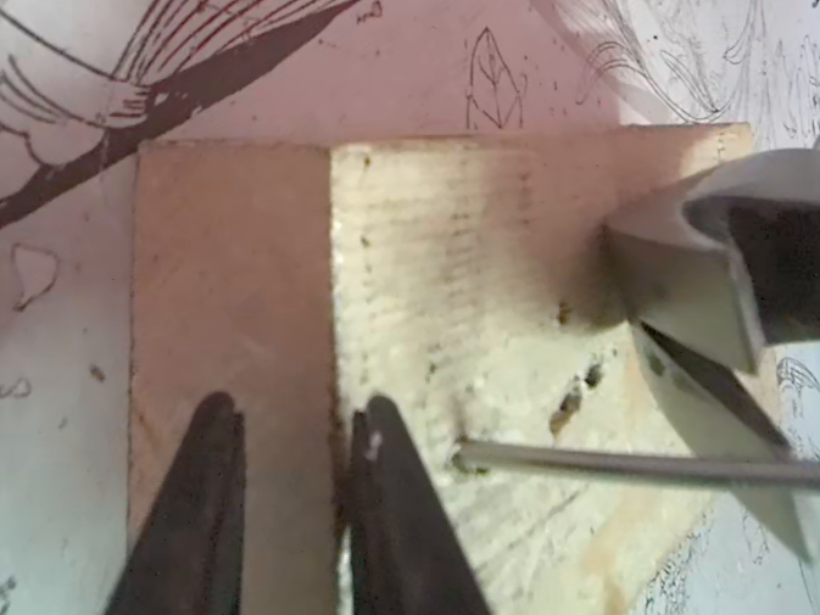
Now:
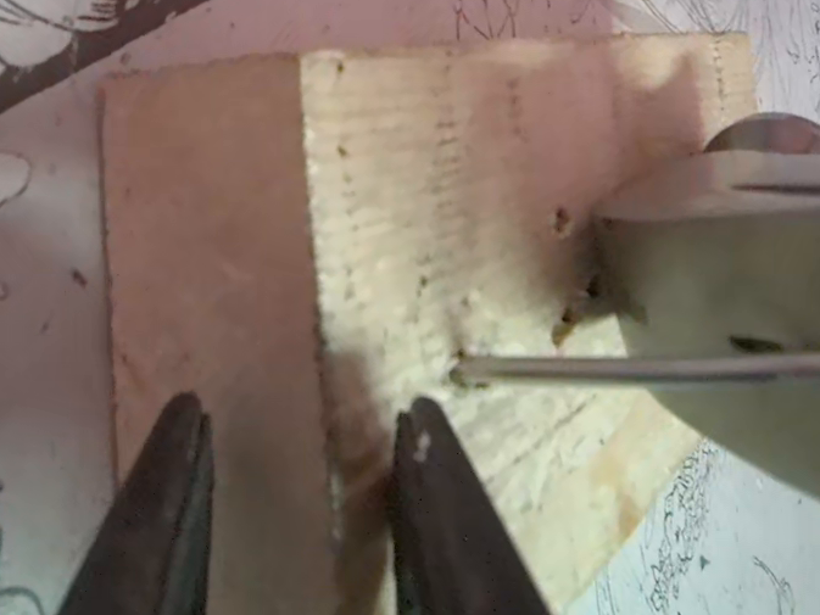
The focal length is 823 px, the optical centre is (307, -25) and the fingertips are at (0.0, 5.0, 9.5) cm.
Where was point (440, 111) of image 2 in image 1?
[456, 202]
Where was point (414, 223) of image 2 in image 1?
[427, 312]
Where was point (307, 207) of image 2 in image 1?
[330, 295]
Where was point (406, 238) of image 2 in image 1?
[419, 326]
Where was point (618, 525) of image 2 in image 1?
out of view
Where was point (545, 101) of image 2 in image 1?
[553, 193]
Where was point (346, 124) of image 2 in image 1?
[369, 216]
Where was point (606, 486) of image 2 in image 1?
[594, 576]
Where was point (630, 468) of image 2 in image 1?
[618, 558]
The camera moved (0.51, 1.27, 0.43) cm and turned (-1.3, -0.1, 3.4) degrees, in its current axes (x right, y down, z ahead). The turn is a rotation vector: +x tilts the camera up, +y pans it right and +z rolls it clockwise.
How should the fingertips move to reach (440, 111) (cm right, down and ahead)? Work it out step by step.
Same point in image 1: (456, 202)
Lens distortion: small, but non-square pixels can throw off triangulation
Depth by eye ~ 11.5 cm
Right of the camera = (x - centre x) * depth / focal length = (440 - 307) * 11.5 / 823 = 1.9 cm
Down from the camera = (y - centre y) * depth / focal length = (111 - (-25)) * 11.5 / 823 = 1.9 cm
From the fingertips = (right, down, depth) - fingertips = (1.9, 1.9, 11.5) - (0.0, 5.0, 9.5) = (1.9, -3.1, 2.0) cm
Between the fingers? no
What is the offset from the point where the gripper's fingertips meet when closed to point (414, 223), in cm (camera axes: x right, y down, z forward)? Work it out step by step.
Same point in image 1: (427, 312)
Lens distortion: small, but non-square pixels can throw off triangulation
Depth by eye ~ 10.6 cm
Right of the camera ~ 1.4 cm
Down from the camera ~ 3.0 cm
From the fingertips = (right, down, depth) - fingertips = (1.4, 3.0, 10.6) - (0.0, 5.0, 9.5) = (1.4, -2.0, 1.1) cm
Between the fingers? no
